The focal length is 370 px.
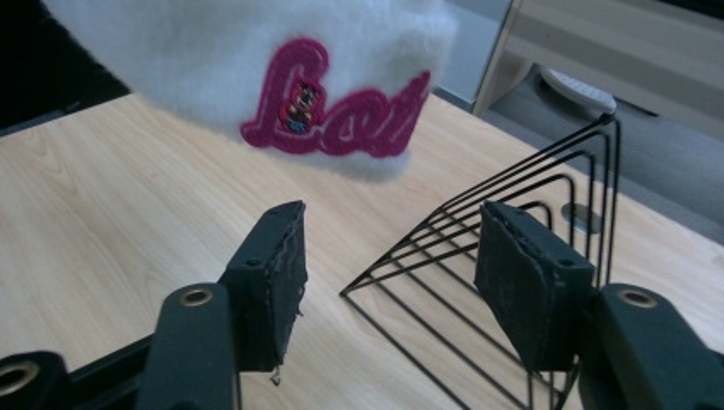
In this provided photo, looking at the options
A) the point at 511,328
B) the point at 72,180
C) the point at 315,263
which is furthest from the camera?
the point at 72,180

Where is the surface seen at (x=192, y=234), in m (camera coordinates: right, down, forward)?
(-0.166, 0.030, 0.364)

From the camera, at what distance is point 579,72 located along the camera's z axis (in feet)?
4.18

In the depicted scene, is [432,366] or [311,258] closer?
[432,366]

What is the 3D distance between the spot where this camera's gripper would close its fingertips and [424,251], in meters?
0.27

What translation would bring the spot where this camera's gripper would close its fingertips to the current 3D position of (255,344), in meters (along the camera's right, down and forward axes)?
(-0.030, 0.022, -0.038)

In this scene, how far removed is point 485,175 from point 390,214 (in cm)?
14.9

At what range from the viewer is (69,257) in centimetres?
33.4

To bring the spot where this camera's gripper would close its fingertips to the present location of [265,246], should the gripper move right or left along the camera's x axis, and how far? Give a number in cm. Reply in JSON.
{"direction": "left", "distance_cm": 2.9}

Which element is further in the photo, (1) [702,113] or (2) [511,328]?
(1) [702,113]

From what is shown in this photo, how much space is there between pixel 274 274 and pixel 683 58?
1460 mm

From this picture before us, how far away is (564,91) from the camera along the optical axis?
5.636 ft

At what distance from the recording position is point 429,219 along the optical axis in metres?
0.41

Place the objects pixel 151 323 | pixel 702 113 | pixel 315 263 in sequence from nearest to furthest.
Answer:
pixel 151 323 → pixel 315 263 → pixel 702 113

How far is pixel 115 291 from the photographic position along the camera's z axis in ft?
1.04

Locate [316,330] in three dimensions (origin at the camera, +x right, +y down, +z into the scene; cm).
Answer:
(-3.8, 10.6, 31.3)

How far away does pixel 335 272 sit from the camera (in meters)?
0.35

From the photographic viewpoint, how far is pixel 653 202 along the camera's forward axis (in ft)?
4.48

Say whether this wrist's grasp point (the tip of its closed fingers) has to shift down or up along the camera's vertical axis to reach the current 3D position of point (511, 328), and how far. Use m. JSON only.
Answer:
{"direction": "down", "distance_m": 0.022}

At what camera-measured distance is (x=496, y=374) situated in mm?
303

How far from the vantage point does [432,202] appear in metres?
0.43

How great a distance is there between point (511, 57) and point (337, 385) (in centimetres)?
161.0

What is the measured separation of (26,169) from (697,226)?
180.4 centimetres

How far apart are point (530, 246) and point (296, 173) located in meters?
0.38

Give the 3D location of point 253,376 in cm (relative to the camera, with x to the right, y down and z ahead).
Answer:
(-8.2, 13.2, 28.3)

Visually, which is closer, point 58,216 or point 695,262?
point 58,216

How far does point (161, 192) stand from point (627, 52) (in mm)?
1379
